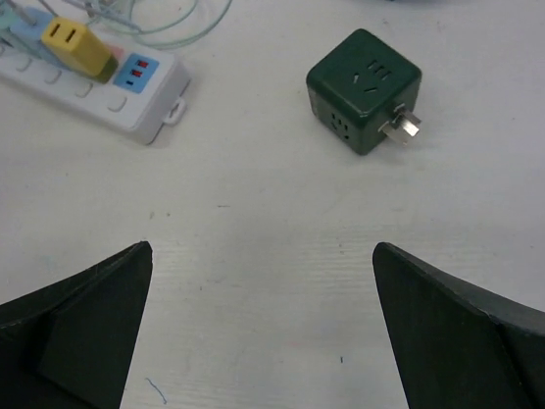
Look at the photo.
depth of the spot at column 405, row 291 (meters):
0.120
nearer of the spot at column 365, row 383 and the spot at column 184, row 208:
spot at column 365, row 383
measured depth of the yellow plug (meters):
0.293
